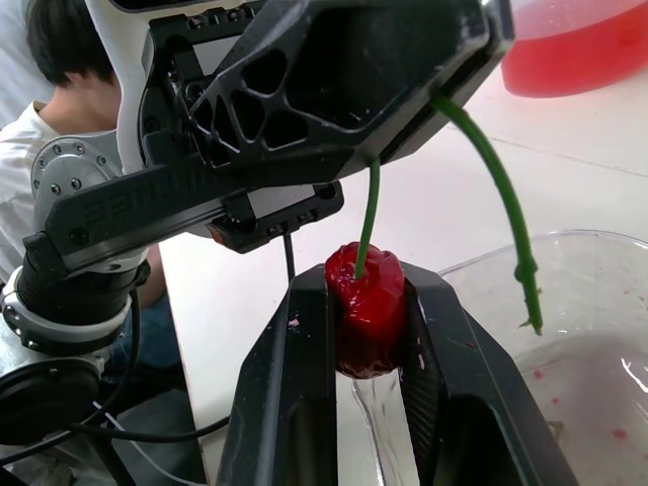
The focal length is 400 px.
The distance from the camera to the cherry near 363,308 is 74mm.
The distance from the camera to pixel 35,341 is 225mm.
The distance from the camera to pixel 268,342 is 65mm.
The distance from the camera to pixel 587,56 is 402mm.
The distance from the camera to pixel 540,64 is 425mm.
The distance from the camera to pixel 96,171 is 185mm.
